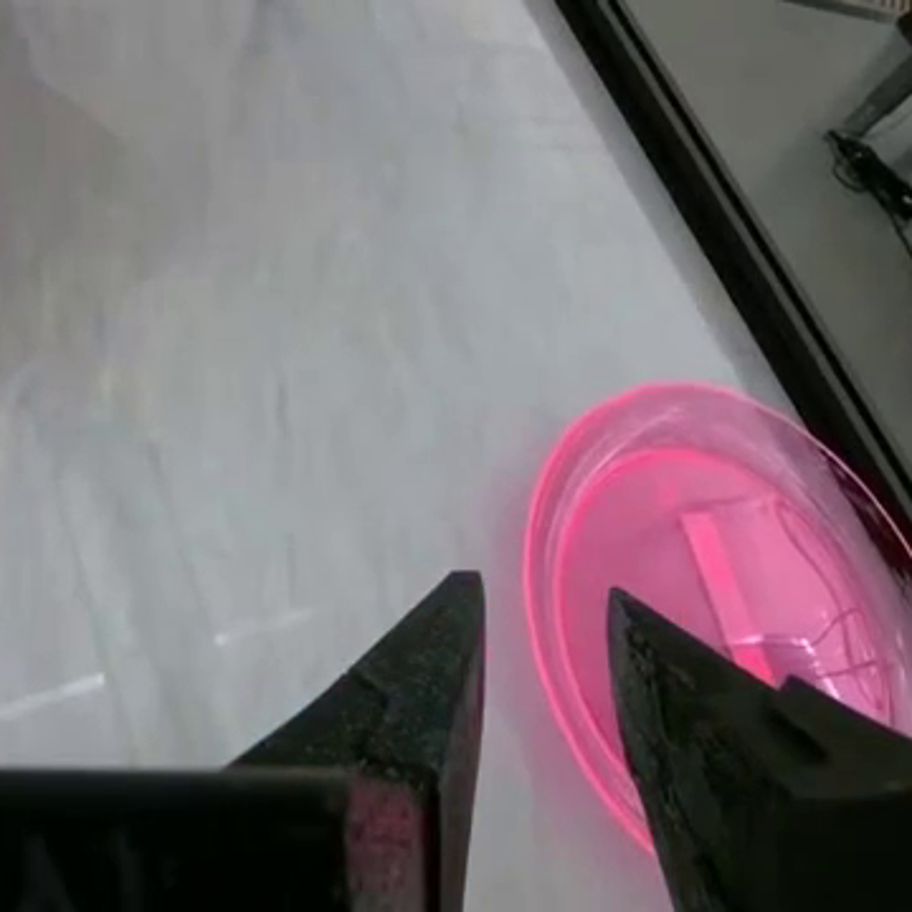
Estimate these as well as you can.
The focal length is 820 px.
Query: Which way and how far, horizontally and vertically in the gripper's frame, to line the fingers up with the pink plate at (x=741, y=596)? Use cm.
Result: right 7.6 and down 7.0
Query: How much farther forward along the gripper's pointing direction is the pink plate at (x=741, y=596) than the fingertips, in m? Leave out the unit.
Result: 0.122
